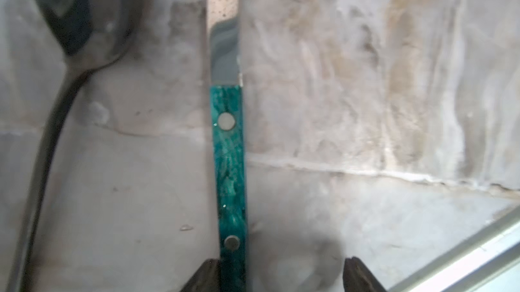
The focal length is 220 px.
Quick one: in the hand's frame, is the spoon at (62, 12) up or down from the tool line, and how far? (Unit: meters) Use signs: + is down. -0.093
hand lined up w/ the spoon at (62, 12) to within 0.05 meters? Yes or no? no
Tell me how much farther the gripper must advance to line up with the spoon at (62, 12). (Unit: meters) 0.019
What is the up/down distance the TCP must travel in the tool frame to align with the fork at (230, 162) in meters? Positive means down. -0.045
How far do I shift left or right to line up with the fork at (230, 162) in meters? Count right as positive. -0.021
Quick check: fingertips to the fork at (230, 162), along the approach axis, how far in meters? 0.010
